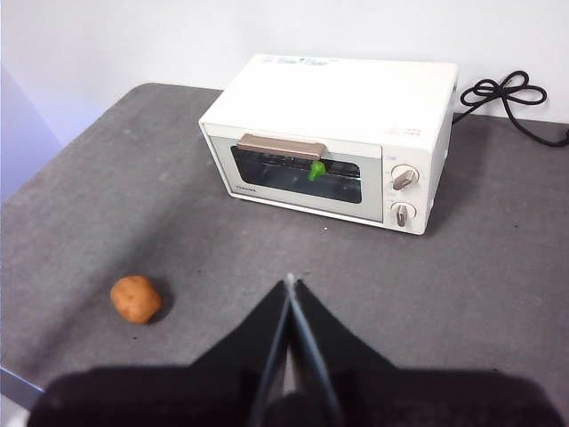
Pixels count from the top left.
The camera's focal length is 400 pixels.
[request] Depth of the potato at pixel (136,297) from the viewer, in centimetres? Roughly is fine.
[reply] 61
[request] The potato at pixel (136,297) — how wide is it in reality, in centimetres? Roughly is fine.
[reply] 8
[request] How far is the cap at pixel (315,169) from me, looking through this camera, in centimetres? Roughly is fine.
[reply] 63
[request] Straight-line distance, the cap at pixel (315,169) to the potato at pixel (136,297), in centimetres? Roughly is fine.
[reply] 34
